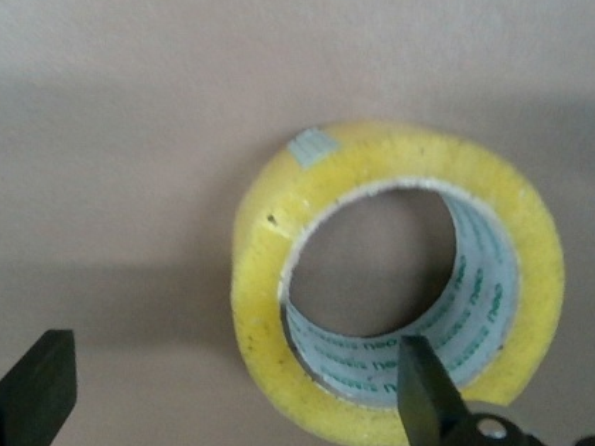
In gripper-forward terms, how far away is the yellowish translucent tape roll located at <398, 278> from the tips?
about 6.2 centimetres
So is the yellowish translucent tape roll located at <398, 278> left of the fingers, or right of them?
right
